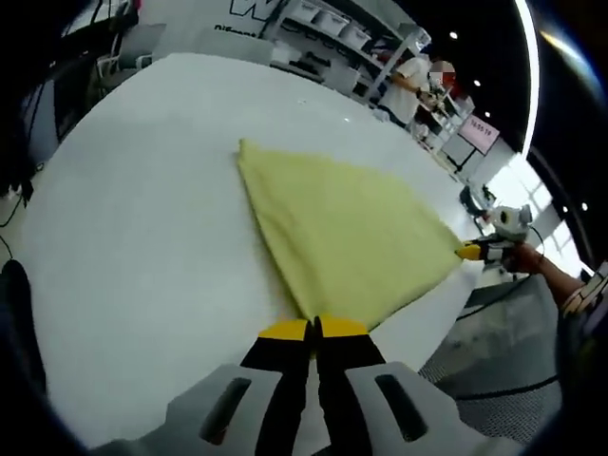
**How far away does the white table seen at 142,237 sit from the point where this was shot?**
10.7 centimetres

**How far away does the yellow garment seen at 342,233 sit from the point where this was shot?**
19.0 centimetres

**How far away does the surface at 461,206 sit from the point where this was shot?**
66.0 centimetres

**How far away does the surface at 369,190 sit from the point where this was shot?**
27.9 centimetres

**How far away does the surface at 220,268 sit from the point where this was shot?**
12.6 centimetres

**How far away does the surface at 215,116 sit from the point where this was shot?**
24.4 centimetres

